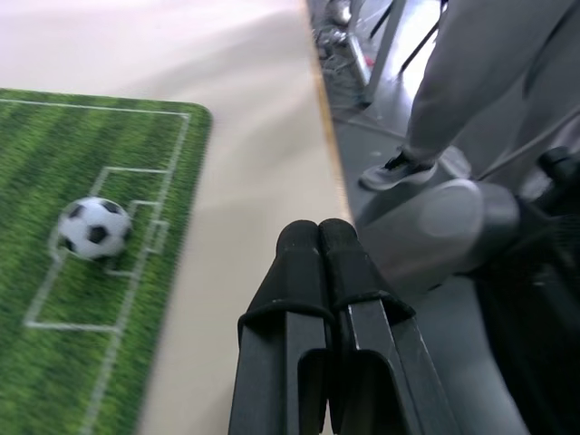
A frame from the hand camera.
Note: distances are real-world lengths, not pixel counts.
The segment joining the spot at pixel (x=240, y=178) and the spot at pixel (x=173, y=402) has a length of 10 cm.
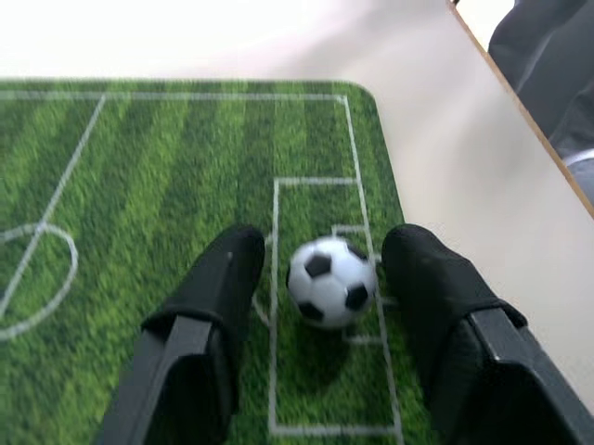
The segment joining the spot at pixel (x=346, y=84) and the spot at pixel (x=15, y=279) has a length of 15 cm.
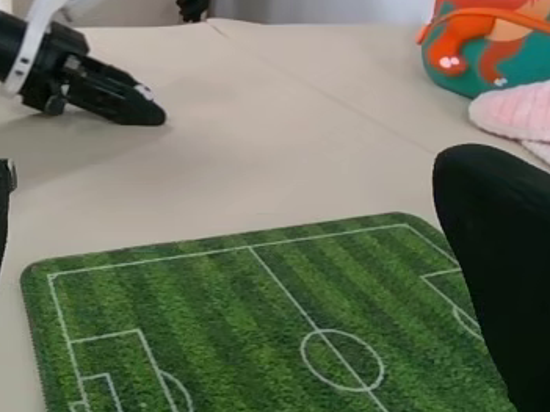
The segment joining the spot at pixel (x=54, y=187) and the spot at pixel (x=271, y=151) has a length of 16 cm.
